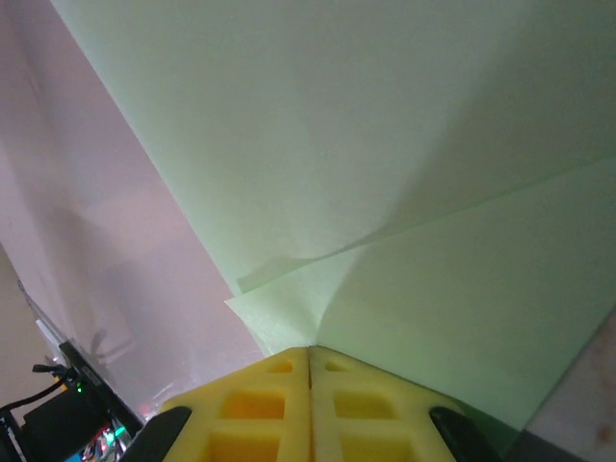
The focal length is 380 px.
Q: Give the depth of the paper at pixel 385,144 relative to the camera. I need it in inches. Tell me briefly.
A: The paper at pixel 385,144 sits about 2.2 inches away.
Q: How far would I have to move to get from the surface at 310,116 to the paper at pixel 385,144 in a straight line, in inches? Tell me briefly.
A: approx 0.6 inches
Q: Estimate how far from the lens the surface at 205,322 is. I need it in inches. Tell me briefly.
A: Around 5.2 inches.
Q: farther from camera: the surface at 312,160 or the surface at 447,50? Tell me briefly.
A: The more distant is the surface at 312,160.
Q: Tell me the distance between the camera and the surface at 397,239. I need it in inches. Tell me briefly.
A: It's about 2.4 inches away.
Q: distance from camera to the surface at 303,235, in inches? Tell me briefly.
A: The camera is 3.0 inches from the surface at 303,235.
